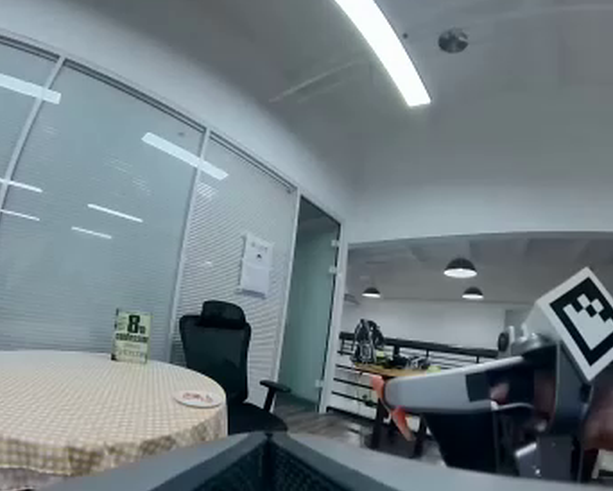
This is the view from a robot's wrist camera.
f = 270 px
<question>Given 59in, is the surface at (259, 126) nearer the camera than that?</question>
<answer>no</answer>
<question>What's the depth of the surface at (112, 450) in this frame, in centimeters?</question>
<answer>The depth is 33.4cm.</answer>
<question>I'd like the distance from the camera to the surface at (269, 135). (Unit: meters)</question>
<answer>Its depth is about 2.523m.</answer>
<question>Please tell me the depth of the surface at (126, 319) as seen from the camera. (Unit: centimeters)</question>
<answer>It's 103.9cm away.</answer>
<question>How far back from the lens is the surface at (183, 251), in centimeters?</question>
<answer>It's about 166.7cm away.</answer>
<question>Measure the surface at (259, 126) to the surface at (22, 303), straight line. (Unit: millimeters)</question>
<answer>That's roughly 2242mm.</answer>
